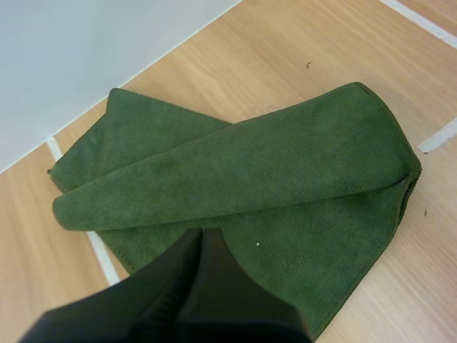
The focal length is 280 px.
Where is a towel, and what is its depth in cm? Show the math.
Position in the image: (271, 165)
Opposite edges: (94, 124), (395, 232)
Span in pixels = √((395 − 94)² + (232 − 124)²) = 320 px
True span ≈ 33.8 cm
Distance = focal length × true span / span in pixels = 280 × 33.8 / 320 = 29.6 cm
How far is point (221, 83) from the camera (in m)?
0.330
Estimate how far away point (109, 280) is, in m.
0.274
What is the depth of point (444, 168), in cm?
25.6
